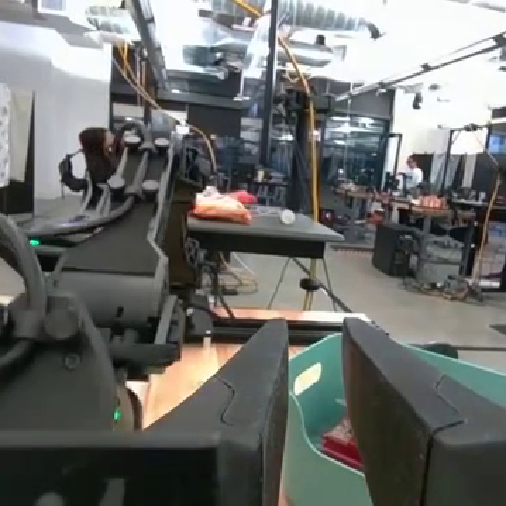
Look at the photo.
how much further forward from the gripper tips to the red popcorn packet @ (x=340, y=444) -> Approx. 25.1 centimetres.
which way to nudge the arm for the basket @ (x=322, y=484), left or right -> Right.
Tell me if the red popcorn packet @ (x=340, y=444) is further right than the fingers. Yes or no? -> Yes.
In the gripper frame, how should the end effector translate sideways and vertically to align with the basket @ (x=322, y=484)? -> 2.7 centimetres to the right and 24.2 centimetres down.
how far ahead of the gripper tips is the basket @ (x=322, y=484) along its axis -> Approx. 18.0 centimetres.
